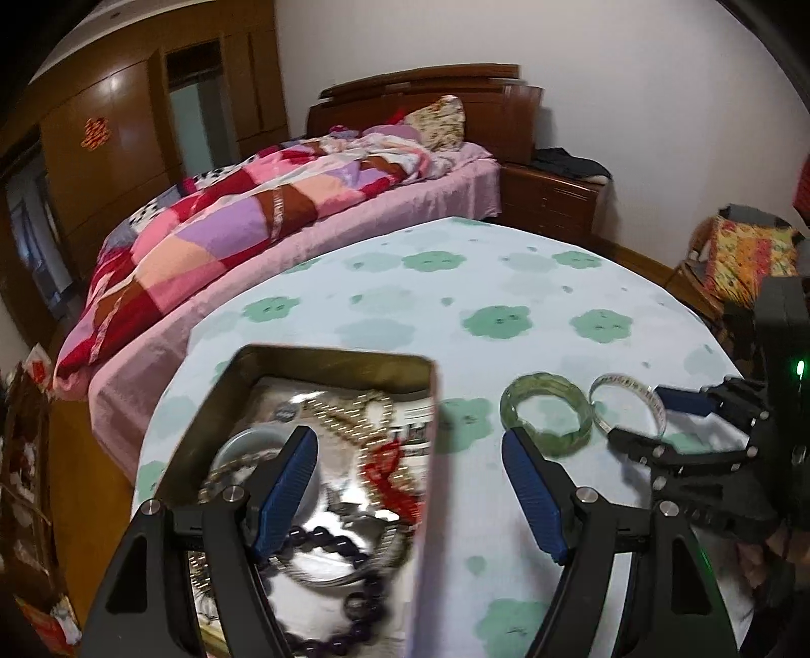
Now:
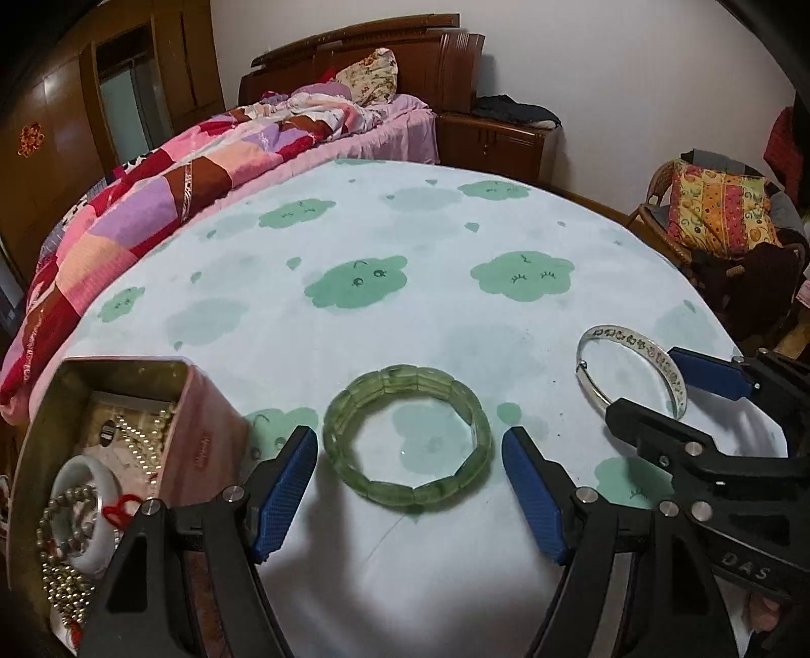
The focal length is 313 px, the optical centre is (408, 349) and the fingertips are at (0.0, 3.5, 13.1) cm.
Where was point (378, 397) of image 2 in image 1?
[526, 392]
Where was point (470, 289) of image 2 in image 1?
[571, 332]
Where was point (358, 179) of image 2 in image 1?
[477, 239]
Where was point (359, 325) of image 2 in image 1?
[507, 349]
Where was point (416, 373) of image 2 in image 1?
[551, 378]
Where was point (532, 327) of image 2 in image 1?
[611, 359]
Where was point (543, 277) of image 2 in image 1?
[614, 328]
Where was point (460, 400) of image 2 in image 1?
[574, 395]
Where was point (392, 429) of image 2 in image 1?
[536, 410]
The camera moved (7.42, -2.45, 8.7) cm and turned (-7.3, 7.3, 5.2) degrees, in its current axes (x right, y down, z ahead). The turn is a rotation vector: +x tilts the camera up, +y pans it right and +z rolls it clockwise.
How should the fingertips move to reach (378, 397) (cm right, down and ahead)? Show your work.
In image 1: (526, 392)
Lens distortion: too large to triangulate
Depth by eye ≈ 14.1 cm
Right of the camera = (x − centre x) × depth ÷ focal length = (378 − 408) × 14.1 ÷ 313 = -1.4 cm
Down from the camera = (y − centre y) × depth ÷ focal length = (397 − 349) × 14.1 ÷ 313 = 2.2 cm
From the fingertips = (right, down, depth) − fingertips = (-1.4, 2.2, 14.1) − (0.0, 3.5, 13.1) = (-1.4, -1.3, 1.0) cm
If I closed now, would that point be between the fingertips? maybe
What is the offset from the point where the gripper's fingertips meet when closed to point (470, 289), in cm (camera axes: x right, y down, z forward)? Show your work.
In image 1: (571, 332)
Lens distortion: too large to triangulate
Depth by eye ≈ 18.1 cm
Right of the camera ≈ 3.7 cm
Down from the camera ≈ -3.6 cm
From the fingertips = (right, down, depth) − fingertips = (3.7, -3.6, 18.1) − (0.0, 3.5, 13.1) = (3.7, -7.1, 5.0) cm
If I closed now, would that point be between the fingertips? no
